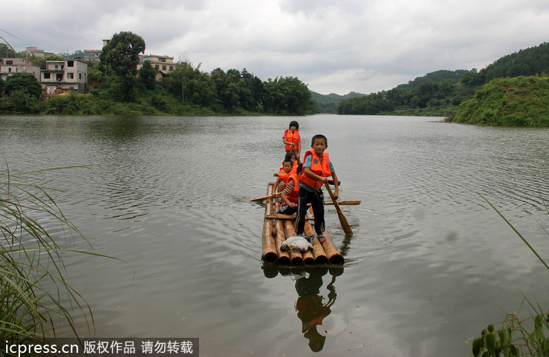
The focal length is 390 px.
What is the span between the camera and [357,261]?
634cm

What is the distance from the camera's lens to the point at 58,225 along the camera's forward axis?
7742mm

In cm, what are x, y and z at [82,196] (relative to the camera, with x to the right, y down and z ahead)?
(-486, 46, 989)

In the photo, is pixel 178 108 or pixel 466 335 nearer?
pixel 466 335

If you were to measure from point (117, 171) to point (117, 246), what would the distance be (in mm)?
7428

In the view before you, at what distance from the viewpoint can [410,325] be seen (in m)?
4.51

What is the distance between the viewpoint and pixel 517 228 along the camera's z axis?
8.27 metres

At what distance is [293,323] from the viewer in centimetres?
454

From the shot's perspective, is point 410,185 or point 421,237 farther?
point 410,185

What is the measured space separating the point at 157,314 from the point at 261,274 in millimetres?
1688

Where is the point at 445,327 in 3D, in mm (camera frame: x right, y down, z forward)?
(1951, 1708, 4469)

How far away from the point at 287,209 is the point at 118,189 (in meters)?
5.39

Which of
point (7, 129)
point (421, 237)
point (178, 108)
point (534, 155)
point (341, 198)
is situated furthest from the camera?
point (178, 108)

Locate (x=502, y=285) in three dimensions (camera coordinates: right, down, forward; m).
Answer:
(3.25, 1.52, 5.55)

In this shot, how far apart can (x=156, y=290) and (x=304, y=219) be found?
269 centimetres

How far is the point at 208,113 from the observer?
254 ft

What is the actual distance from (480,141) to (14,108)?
5403cm

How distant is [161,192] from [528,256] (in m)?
8.50

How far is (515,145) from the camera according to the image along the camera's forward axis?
2309 centimetres

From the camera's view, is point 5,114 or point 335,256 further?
point 5,114

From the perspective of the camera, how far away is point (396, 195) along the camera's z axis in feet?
36.2

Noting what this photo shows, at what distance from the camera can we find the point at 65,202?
9.29 m

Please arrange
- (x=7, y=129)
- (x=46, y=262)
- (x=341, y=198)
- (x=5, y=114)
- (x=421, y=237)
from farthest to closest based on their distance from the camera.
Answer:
1. (x=5, y=114)
2. (x=7, y=129)
3. (x=341, y=198)
4. (x=421, y=237)
5. (x=46, y=262)
